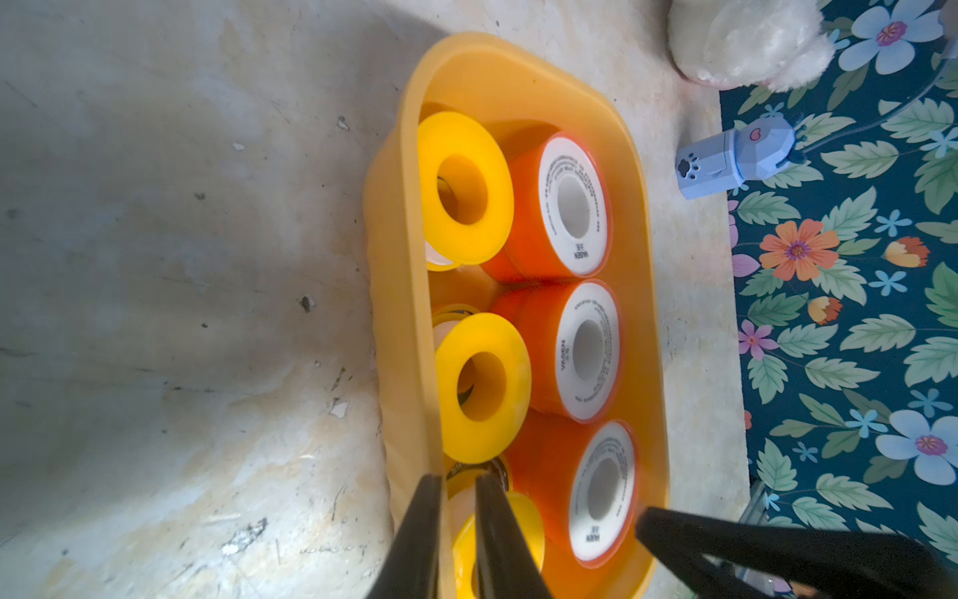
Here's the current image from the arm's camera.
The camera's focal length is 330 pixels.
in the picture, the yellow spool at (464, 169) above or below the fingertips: above
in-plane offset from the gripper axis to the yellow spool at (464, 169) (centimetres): left: 0.1, up: 7.0
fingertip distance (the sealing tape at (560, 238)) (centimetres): 11.7
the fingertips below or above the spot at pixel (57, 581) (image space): above
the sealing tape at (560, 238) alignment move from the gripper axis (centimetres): right: 4.7, up: 3.8
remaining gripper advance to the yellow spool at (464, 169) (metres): 0.090
